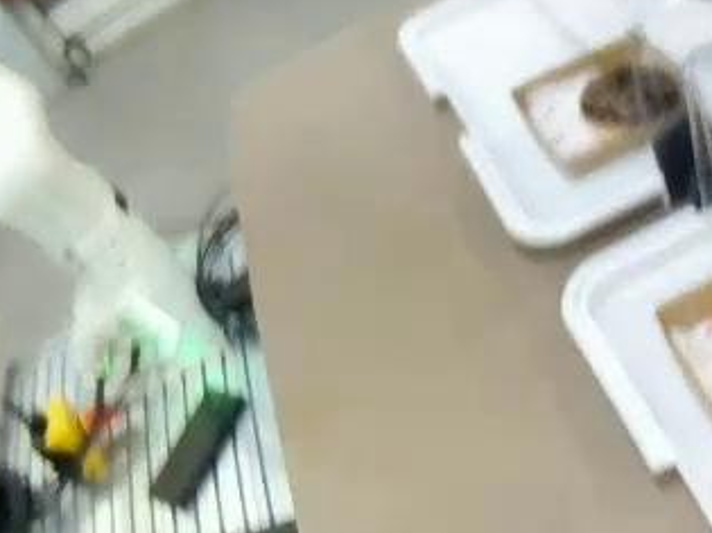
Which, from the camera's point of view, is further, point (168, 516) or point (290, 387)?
point (168, 516)

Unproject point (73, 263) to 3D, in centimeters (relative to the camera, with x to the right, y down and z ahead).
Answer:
(-33.5, -1.1, 93.9)

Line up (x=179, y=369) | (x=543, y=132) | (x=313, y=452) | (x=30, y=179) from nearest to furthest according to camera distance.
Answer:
(x=313, y=452) → (x=543, y=132) → (x=30, y=179) → (x=179, y=369)

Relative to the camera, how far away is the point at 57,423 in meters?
0.940

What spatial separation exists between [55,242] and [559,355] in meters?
0.606

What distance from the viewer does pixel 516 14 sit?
0.912 m

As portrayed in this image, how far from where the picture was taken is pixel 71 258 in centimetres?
93.5

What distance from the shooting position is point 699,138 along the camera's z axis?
53.1 cm

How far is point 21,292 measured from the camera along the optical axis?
2817 mm

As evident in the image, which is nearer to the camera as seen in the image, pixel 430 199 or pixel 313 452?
pixel 313 452

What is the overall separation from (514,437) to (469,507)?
60 millimetres

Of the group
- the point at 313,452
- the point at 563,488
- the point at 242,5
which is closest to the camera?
the point at 563,488

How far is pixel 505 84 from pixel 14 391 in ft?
2.671

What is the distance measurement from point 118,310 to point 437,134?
1.454 feet

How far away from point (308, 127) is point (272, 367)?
348mm

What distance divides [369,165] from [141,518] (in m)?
0.465

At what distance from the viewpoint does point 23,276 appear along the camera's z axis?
288.3cm

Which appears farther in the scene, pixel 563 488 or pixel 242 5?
pixel 242 5

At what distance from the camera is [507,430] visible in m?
0.562

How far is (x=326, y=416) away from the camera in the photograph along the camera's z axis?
25.57 inches

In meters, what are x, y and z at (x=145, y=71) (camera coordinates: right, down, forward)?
(-0.944, -0.888, 3.552)

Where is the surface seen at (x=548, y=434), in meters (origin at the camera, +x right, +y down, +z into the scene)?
(0.131, 0.114, 0.542)

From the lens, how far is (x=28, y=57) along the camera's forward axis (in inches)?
150.33
